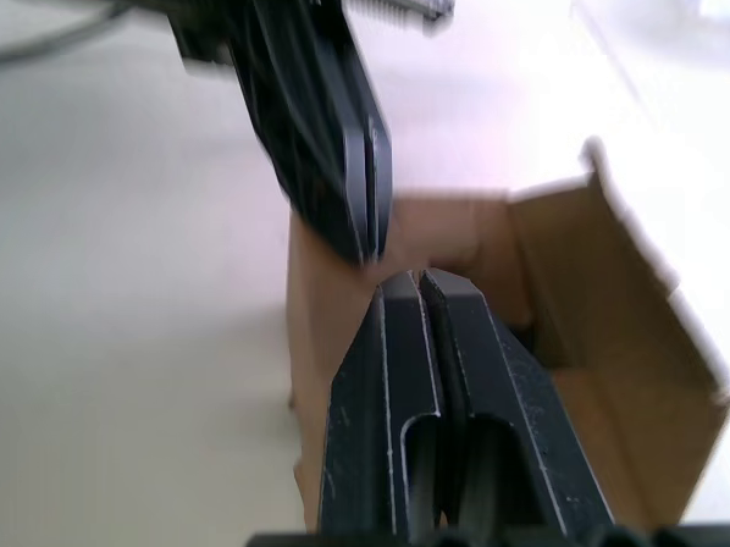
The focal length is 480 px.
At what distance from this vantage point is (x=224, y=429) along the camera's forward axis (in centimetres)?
14.4

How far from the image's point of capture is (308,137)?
0.374 feet

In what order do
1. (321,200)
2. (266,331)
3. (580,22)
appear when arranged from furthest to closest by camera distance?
(580,22)
(266,331)
(321,200)

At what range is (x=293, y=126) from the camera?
0.11m

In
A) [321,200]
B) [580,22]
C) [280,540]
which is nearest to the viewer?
[280,540]

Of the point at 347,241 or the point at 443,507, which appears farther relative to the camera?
the point at 347,241

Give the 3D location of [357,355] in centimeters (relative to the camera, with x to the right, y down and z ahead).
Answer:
(-0.1, 1.2, 6.8)

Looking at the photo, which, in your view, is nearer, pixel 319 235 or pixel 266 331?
pixel 319 235

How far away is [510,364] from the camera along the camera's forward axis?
0.07 meters

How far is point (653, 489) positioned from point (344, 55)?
0.12 metres

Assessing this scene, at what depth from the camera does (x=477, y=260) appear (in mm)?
135

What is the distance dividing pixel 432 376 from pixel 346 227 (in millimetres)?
59

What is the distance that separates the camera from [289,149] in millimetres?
118

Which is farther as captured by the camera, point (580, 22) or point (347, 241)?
point (580, 22)

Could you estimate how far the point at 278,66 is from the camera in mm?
113

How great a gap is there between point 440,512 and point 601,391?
0.191ft

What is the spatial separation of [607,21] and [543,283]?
28.3 cm

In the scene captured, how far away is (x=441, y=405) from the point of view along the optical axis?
0.200 ft

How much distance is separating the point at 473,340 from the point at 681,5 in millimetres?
411

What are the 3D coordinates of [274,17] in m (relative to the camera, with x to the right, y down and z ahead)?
(-0.022, -0.061, 0.114)

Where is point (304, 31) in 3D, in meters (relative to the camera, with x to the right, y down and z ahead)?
(-0.015, -0.058, 0.115)

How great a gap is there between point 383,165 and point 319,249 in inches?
1.07

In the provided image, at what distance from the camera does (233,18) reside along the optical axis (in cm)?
11.8
